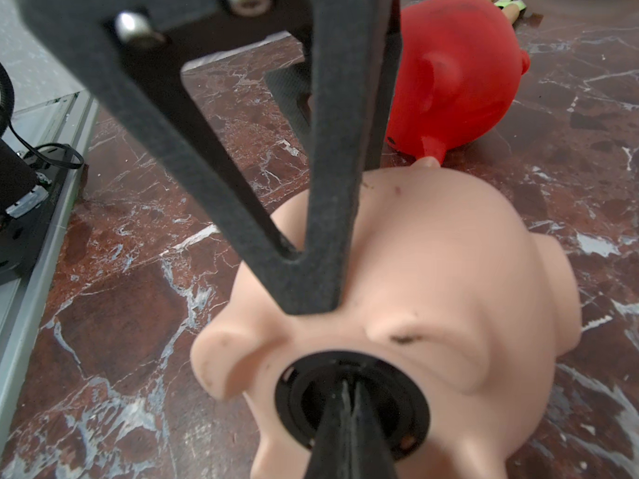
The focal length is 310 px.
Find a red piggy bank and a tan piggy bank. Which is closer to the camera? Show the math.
Red piggy bank: at (464, 62), depth: about 20.0 cm
Tan piggy bank: at (461, 304), depth: about 7.0 cm
Comparison: 7.0 < 20.0
Answer: tan piggy bank
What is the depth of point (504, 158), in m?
0.25
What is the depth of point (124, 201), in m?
0.29
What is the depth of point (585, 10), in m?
0.09
